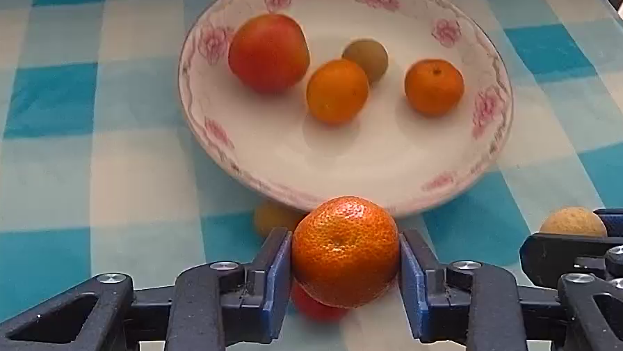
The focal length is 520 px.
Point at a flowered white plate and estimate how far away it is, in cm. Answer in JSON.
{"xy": [398, 159], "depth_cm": 27.8}
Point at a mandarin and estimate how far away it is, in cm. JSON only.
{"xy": [344, 247], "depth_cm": 13.6}
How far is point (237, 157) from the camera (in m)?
0.246
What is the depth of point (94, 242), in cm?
22.5
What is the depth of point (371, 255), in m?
0.137
